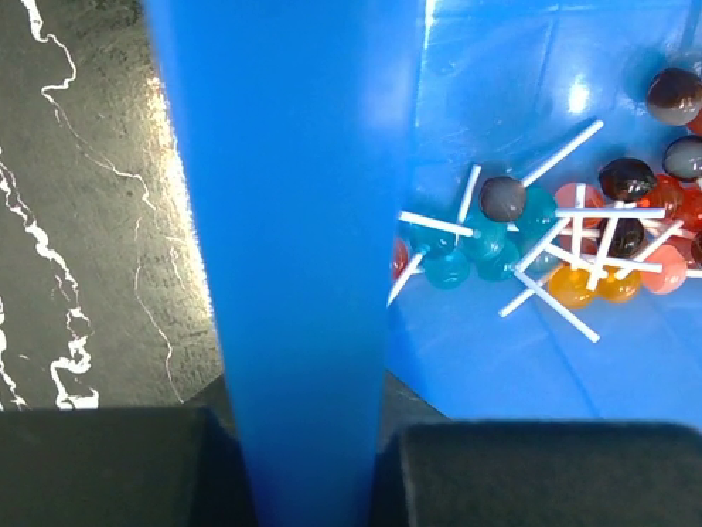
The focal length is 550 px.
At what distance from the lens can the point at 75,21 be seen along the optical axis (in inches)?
8.75

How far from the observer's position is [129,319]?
0.28 meters

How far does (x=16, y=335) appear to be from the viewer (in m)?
0.28

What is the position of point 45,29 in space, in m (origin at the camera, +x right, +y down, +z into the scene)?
(-0.127, -0.098, 0.221)

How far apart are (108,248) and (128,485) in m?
0.26

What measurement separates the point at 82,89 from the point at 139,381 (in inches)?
6.19

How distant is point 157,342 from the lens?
0.29m

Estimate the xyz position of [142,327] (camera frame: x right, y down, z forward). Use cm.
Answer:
(-11.1, 3.4, 28.8)

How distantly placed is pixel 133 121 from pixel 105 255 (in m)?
0.07

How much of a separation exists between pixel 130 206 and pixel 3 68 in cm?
7.8

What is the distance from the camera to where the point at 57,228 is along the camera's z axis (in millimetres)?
258

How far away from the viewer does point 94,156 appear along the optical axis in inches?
9.72

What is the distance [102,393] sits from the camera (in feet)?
0.99

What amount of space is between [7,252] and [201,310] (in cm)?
9.7

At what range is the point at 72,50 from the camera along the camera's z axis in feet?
0.74

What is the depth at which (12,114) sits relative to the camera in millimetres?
233

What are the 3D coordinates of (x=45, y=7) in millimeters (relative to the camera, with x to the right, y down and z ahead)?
(-126, -105, 218)

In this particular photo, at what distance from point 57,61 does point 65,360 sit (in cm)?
15.3
